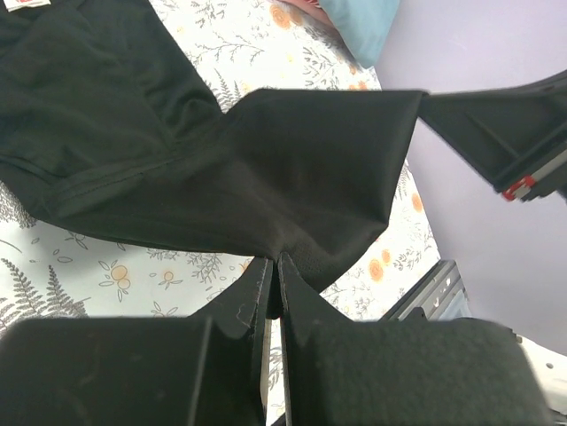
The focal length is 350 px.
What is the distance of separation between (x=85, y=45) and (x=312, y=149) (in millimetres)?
215

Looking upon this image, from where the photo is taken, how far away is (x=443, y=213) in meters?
0.69

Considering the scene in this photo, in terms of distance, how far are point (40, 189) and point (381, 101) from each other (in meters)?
0.25

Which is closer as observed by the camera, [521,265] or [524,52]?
[524,52]

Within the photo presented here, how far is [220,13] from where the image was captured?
42.8cm

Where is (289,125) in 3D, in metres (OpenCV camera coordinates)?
(0.009, -0.064, 0.246)

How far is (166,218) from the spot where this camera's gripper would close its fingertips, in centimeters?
11.0

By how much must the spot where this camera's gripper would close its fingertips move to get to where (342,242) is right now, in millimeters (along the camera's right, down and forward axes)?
(40, -2, 56)

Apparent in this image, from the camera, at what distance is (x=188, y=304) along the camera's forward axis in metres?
0.32

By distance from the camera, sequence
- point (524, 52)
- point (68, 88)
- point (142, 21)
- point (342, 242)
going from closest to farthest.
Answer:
point (342, 242)
point (68, 88)
point (142, 21)
point (524, 52)

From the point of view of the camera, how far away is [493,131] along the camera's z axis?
0.24m

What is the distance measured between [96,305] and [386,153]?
0.24 m

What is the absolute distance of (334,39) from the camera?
0.60m

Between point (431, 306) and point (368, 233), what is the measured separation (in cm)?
47.9

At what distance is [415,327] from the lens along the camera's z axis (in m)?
0.03

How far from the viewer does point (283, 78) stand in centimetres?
48.3

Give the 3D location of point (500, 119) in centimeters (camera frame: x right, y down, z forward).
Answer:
(15.2, -6.5, 23.2)

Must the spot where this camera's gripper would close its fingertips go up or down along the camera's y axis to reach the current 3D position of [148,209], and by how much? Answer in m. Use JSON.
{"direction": "up", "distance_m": 0.022}

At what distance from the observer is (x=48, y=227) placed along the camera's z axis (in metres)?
0.26

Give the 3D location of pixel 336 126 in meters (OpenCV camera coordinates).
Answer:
(0.041, -0.062, 0.240)

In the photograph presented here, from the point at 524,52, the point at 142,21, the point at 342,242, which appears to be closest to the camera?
the point at 342,242

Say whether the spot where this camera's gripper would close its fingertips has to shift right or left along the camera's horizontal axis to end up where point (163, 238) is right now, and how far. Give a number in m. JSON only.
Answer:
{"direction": "left", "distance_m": 0.073}

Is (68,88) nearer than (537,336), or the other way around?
(68,88)

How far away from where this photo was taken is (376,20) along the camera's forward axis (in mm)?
573

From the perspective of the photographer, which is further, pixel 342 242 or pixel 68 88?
pixel 68 88

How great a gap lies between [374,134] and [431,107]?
0.169 feet

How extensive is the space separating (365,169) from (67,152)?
0.22m
